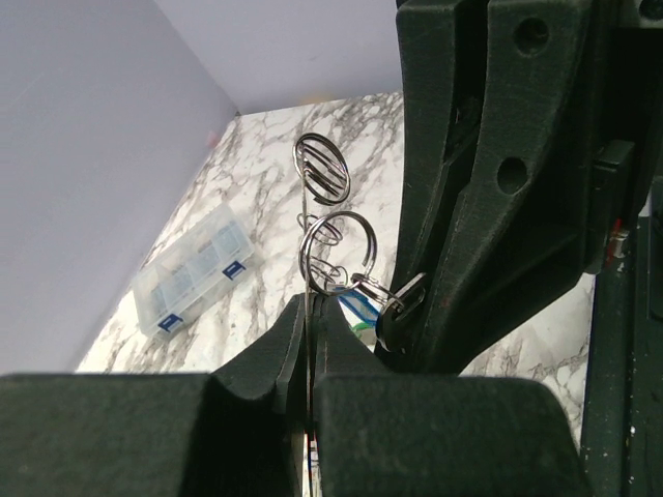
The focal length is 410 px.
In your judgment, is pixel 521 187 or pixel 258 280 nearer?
pixel 521 187

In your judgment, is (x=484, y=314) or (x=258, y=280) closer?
(x=484, y=314)

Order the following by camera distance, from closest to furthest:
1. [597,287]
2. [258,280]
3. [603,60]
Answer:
[603,60], [597,287], [258,280]

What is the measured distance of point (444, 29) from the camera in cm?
10.5

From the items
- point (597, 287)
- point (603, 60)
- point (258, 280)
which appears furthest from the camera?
point (258, 280)

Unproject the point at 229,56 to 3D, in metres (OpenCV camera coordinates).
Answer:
(-0.209, -0.390, 0.797)

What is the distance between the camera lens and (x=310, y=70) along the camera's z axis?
2.498 feet

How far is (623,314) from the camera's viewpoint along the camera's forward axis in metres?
0.36

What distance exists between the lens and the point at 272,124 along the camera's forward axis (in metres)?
0.81

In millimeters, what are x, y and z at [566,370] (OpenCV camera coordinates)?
(206, 104, 358)

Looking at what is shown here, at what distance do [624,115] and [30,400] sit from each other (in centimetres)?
14.1

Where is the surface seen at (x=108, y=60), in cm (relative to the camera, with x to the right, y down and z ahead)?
(-38.5, -32.8, 68.1)

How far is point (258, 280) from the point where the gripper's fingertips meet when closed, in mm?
454

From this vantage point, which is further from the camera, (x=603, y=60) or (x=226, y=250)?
(x=226, y=250)

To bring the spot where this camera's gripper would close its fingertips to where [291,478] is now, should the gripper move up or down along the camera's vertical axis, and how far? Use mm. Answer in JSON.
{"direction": "down", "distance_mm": 21}

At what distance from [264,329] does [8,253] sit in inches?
15.85

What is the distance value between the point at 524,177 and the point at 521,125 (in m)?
0.01

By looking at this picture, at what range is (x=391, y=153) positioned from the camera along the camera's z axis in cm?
61.2

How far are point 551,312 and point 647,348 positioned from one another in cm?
7.8

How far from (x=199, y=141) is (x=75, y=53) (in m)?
0.26

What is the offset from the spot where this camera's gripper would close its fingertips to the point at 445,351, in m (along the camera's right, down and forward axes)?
(0.042, 0.013, -0.020)

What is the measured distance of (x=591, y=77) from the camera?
0.09m

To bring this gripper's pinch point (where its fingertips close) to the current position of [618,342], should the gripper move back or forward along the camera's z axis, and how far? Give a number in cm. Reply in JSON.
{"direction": "forward", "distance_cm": 20.5}

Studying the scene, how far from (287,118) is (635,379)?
0.69 metres

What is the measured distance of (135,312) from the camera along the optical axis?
0.68 meters

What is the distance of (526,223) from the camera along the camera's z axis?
134 millimetres

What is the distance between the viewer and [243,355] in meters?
0.09
